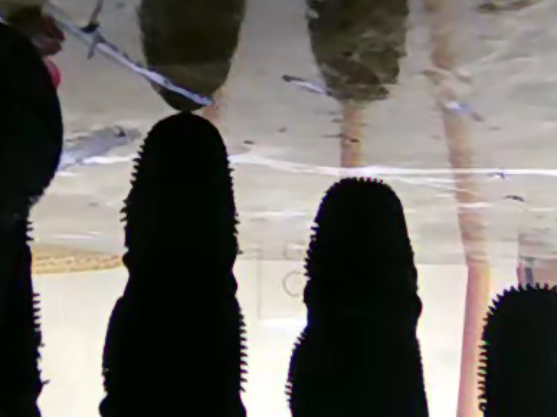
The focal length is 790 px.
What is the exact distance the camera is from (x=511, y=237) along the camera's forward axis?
1.009 feet

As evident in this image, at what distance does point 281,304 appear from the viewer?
0.42 meters

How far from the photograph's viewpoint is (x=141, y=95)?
5.46 inches

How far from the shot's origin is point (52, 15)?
10.2 centimetres

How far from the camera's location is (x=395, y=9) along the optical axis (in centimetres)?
10.2

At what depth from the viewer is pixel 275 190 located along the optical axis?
0.740 ft

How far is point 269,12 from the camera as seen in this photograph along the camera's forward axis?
4.04 inches

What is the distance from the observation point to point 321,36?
0.369ft

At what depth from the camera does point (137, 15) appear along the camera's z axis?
103mm
